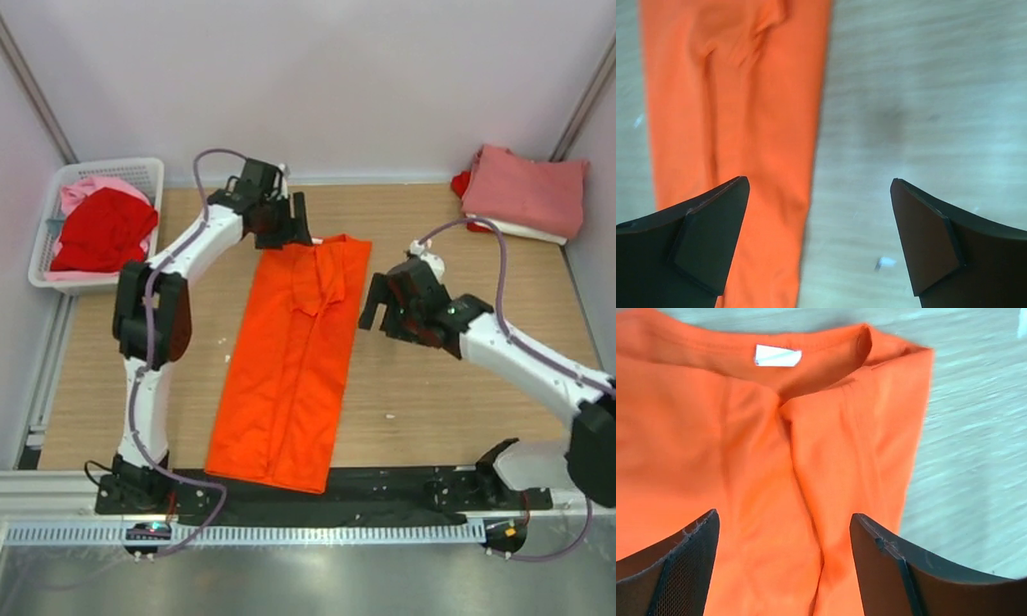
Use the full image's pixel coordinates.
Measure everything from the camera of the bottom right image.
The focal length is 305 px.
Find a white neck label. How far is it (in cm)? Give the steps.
Location: (777, 356)
Endpoints: (755, 354), (799, 360)
Size in pixels = √((799 - 755)² + (360 - 354)²) = 44 px
Real size ≈ 3.0 cm
Distance from the camera = focal length × real size / size in pixels = 305 × 3.0 / 44 = 20.8 cm
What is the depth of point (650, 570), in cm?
7.5
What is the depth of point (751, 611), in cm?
25.4
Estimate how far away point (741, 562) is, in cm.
23.8
